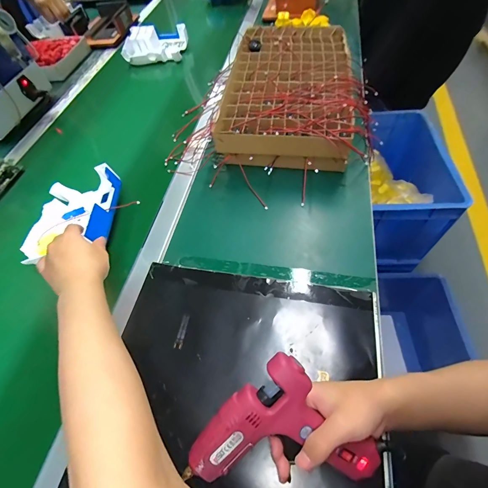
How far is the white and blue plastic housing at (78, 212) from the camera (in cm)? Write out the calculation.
Endpoints: (105, 163), (23, 264)
True size ≈ 23.2 cm
Size in pixels = √((105 - 23)² + (264 - 163)²) = 130 px
Focal length ≈ 280 px
Distance = focal length · true size / size in pixels = 280 · 23.2 / 130 = 50.0 cm
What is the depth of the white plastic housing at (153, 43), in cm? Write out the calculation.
Endpoints: (122, 47), (187, 43)
True size ≈ 20.8 cm
Size in pixels = √((187 - 122)² + (47 - 43)²) = 65 px
Distance = focal length · true size / size in pixels = 280 · 20.8 / 65 = 89.6 cm
